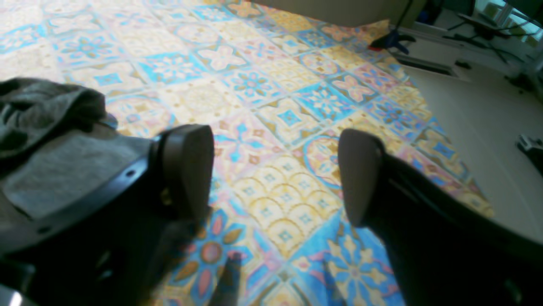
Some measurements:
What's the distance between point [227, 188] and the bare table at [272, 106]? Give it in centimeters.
Approximately 15.1 cm
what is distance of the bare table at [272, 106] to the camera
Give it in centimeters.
Approximately 33.8 cm
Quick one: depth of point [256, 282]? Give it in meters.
Approximately 0.191 m
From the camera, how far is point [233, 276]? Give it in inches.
Approximately 7.5 in
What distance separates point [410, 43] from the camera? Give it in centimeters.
Approximately 60.6 cm
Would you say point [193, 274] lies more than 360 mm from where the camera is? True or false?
False
